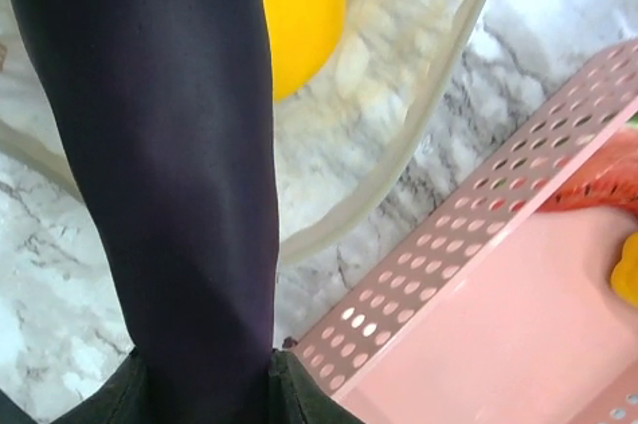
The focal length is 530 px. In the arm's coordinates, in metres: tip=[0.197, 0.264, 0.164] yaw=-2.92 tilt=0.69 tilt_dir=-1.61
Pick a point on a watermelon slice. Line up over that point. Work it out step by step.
Watermelon slice: at (625, 175)
Spot straight below the gripper: (222, 361)
Offset right in the picture: about 0.258 m
Offset up in the picture: about 0.050 m
Picture right, in the arm's axes = (cos(yaw), sin(yaw)) = (cos(-2.92), sin(-2.92)) = (-0.976, -0.220)
Picture up, in the arm's axes = (-sin(yaw), cos(yaw)) = (0.220, -0.976)
Move = offset right * picture right + offset up * picture up = 0.258 * (-0.976, -0.220) + 0.050 * (0.220, -0.976) = (-0.241, -0.106) m
Target = tip + move = (0.197, 0.264) + (-0.241, -0.106) = (-0.044, 0.158) m
Length of the move = sqrt((-0.241)^2 + (-0.106)^2) = 0.263 m
Already lined up (within 0.02 m)? 0.263 >= 0.02, so no
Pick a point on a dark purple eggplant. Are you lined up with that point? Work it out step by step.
Dark purple eggplant: at (151, 59)
Spot straight below the gripper: (222, 361)
Offset right in the picture: about -0.018 m
Offset up in the picture: about 0.071 m
Picture right, in the arm's axes = (cos(yaw), sin(yaw)) = (cos(-2.92), sin(-2.92)) = (-0.976, -0.220)
Picture up, in the arm's axes = (-sin(yaw), cos(yaw)) = (0.220, -0.976)
Move = offset right * picture right + offset up * picture up = -0.018 * (-0.976, -0.220) + 0.071 * (0.220, -0.976) = (0.033, -0.065) m
Target = tip + move = (0.197, 0.264) + (0.033, -0.065) = (0.230, 0.199) m
Length of the move = sqrt(0.033^2 + (-0.065)^2) = 0.073 m
Lined up (within 0.02 m)? 0.073 >= 0.02, so no
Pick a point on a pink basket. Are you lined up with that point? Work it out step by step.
Pink basket: at (485, 338)
Spot straight below the gripper: (222, 361)
Offset right in the picture: about 0.195 m
Offset up in the picture: about -0.052 m (measured in the arm's xy plane; from this camera angle, the point appears above the landing spot)
Picture right, in the arm's axes = (cos(yaw), sin(yaw)) = (cos(-2.92), sin(-2.92)) = (-0.976, -0.220)
Picture up, in the arm's axes = (-sin(yaw), cos(yaw)) = (0.220, -0.976)
Move = offset right * picture right + offset up * picture up = 0.195 * (-0.976, -0.220) + (-0.052) * (0.220, -0.976) = (-0.202, 0.008) m
Target = tip + move = (0.197, 0.264) + (-0.202, 0.008) = (-0.005, 0.272) m
Length of the move = sqrt((-0.202)^2 + 0.008^2) = 0.202 m
Lined up (within 0.02 m)? 0.202 >= 0.02, so no
